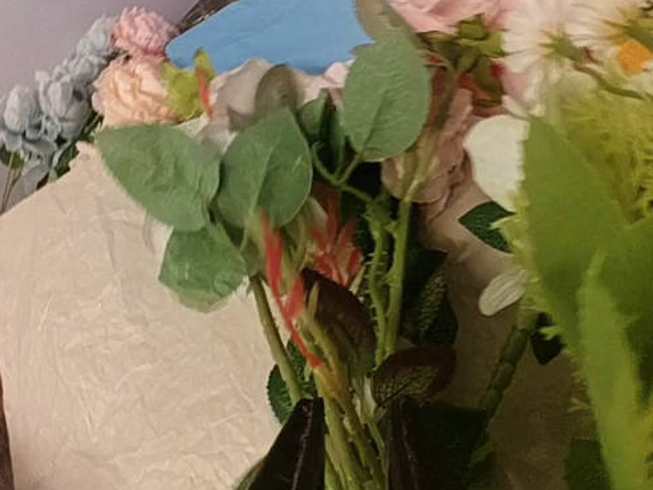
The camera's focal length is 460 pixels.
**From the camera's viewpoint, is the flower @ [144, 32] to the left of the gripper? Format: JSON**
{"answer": true}

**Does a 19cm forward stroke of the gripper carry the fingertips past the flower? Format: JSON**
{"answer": false}

